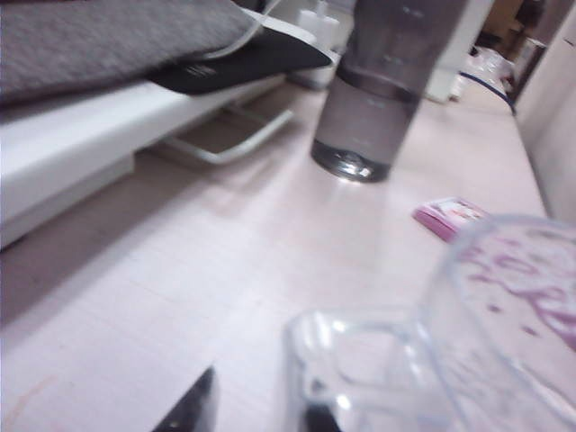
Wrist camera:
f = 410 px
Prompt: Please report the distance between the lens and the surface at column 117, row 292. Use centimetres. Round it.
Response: 18

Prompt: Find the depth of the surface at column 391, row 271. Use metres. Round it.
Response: 0.24

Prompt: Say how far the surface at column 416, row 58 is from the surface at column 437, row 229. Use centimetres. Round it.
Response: 12

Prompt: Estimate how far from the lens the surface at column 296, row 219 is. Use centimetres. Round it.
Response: 26

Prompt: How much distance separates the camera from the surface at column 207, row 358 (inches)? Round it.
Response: 6

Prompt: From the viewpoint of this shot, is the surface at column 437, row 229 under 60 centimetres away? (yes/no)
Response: yes

